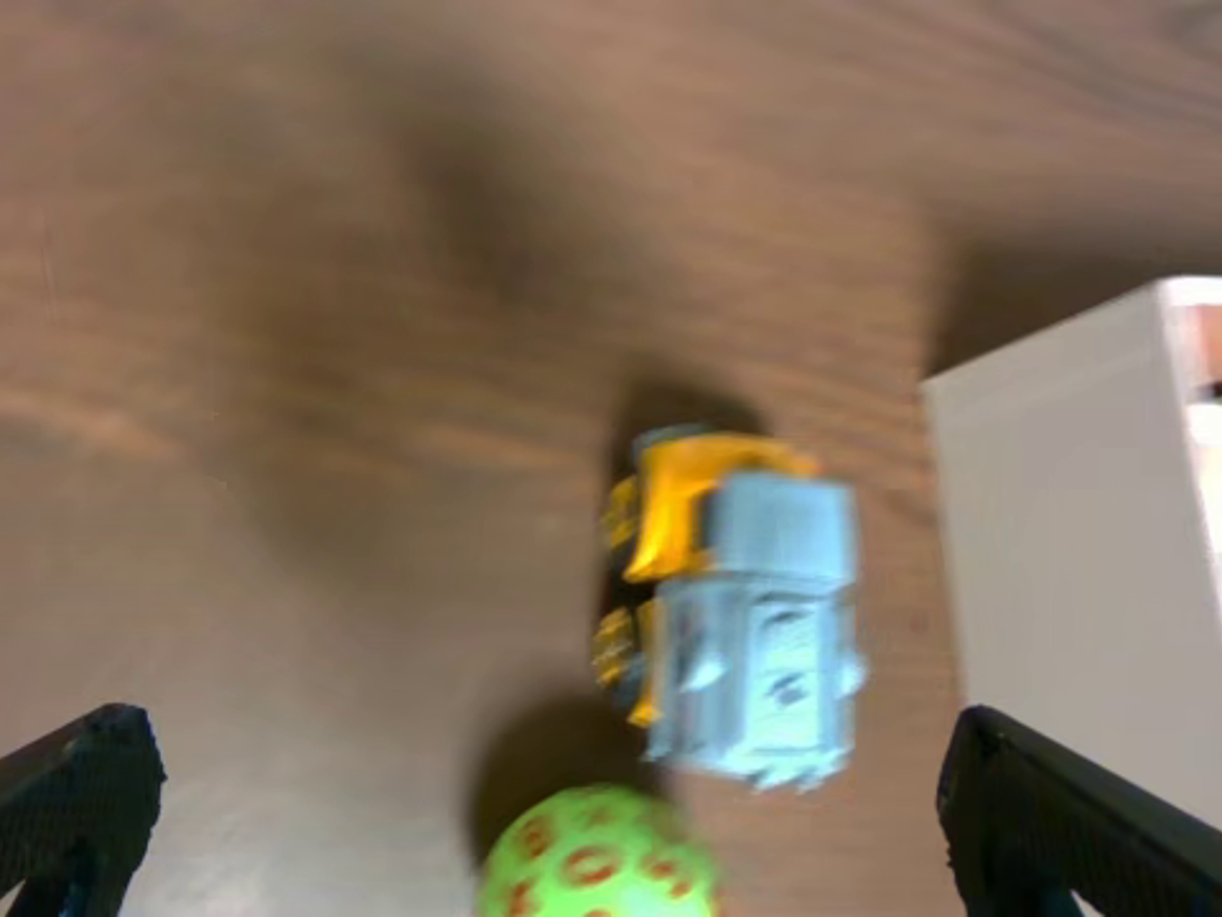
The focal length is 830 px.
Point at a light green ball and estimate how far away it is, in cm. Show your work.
Pixel: (594, 857)
Opposite edges: (492, 850), (703, 850)
Size in pixels = 703 − 492 = 211 px
Physical size ≈ 5.6 cm
Distance from the camera = focal length × physical size / size in pixels = 830 × 5.6 / 211 = 22.0 cm
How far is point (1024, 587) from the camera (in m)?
0.27
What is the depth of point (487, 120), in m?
0.30
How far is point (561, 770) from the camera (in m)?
0.26
